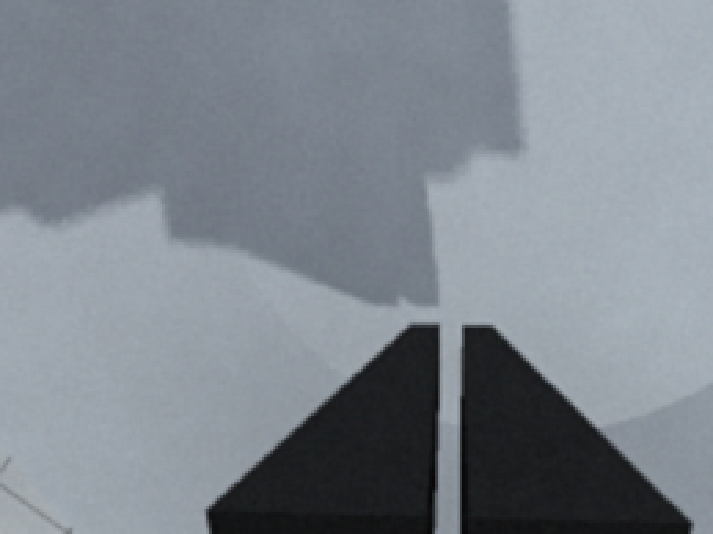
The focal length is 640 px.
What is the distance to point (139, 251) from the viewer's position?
0.125 m

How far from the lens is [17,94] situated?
0.117 m

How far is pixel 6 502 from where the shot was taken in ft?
0.493

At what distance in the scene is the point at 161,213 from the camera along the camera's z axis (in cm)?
12.5

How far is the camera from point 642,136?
0.361 ft
